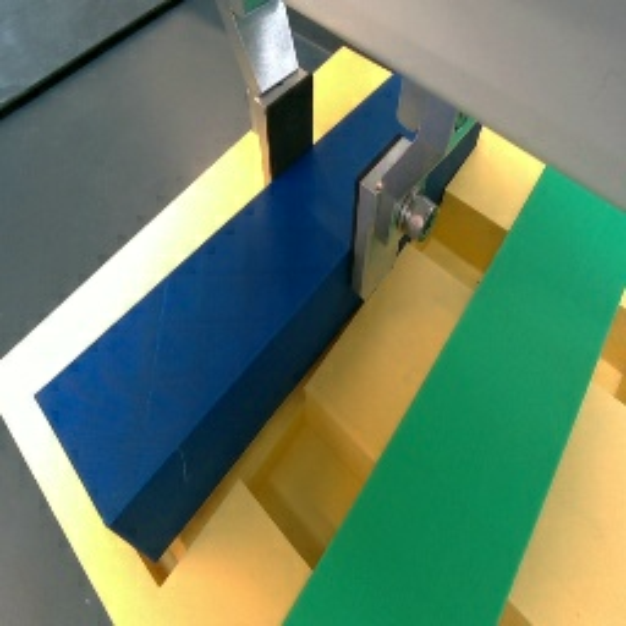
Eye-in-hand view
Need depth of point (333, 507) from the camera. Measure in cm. 14.6 cm
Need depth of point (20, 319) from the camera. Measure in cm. 22.3 cm
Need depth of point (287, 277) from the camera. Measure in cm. 13.6 cm
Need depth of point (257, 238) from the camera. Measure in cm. 14.4 cm
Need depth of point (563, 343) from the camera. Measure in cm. 11.4 cm
